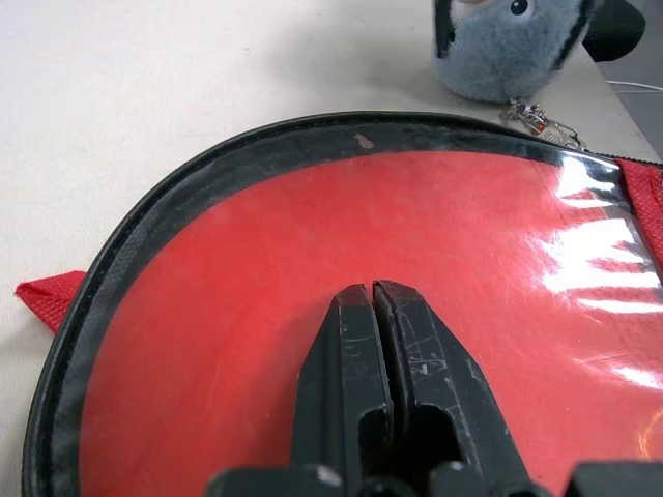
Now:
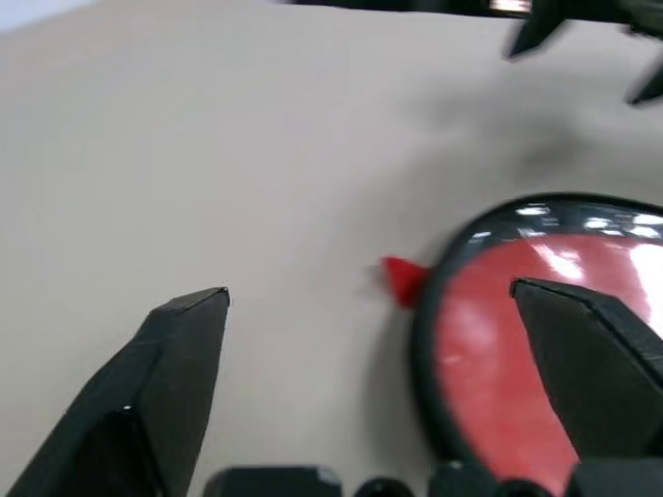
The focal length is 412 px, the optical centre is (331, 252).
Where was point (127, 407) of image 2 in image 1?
on the gripper
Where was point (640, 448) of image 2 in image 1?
on the gripper
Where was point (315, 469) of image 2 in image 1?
on the gripper
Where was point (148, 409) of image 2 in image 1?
on the gripper
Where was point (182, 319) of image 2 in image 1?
on the gripper
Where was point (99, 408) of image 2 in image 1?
on the gripper
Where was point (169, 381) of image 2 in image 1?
on the gripper
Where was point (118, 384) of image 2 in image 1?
on the gripper
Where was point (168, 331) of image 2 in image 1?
on the gripper
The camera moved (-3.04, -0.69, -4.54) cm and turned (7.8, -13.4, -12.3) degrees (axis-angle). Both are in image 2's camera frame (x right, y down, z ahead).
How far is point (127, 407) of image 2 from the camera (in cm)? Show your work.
In image 1: it moves with the camera, so can't triangulate
Estimated depth ≈ 5.8 cm
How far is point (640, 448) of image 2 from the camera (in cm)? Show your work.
In image 1: it moves with the camera, so can't triangulate
Estimated depth ≈ 6.3 cm
